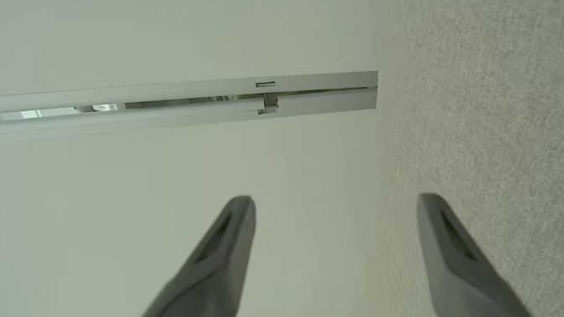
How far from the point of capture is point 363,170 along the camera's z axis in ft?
2.81

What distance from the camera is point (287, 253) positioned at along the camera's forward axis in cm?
97.3

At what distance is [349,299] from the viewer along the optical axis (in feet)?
3.51

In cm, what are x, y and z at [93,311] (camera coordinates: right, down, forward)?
(-45.7, 37.3, 102.4)

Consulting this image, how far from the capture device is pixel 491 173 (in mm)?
205

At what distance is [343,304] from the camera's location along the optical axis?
1080mm

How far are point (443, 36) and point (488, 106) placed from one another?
7.1 centimetres

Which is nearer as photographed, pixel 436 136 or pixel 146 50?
pixel 436 136

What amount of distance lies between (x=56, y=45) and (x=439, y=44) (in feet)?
2.16

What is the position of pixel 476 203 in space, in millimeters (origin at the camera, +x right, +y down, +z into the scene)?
(109, 25, 221)

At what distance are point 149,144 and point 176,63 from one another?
172 mm

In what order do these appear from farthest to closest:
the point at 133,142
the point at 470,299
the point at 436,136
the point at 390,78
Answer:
1. the point at 133,142
2. the point at 390,78
3. the point at 436,136
4. the point at 470,299

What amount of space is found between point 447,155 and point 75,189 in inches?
30.97

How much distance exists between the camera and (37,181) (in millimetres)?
834

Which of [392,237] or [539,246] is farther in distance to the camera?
[392,237]

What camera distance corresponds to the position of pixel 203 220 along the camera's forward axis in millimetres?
902

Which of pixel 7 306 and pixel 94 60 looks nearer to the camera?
pixel 94 60

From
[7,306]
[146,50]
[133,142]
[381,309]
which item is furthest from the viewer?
[7,306]

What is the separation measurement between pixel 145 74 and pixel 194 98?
91 mm

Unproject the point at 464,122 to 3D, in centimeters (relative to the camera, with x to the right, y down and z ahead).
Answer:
(10.6, -2.1, 23.0)

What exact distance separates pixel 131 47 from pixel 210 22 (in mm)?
140

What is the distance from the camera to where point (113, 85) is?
0.75 m

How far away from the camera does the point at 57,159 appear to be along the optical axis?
2.664 ft
